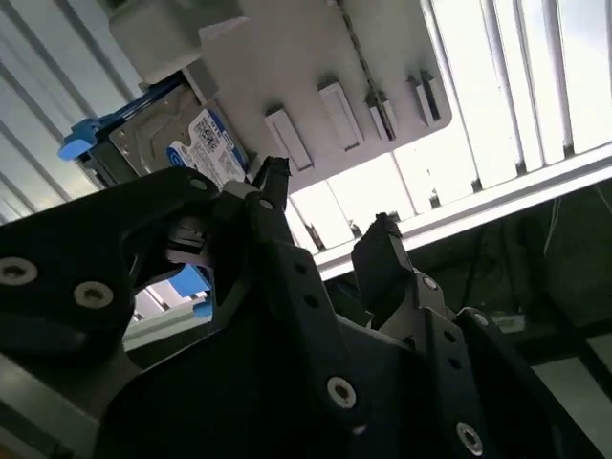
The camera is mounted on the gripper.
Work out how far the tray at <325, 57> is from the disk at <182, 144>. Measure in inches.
5 in
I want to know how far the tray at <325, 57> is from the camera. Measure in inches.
11 in
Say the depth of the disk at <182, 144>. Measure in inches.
9 in
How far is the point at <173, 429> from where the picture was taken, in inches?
2 in
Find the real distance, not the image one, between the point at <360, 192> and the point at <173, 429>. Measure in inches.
12 in
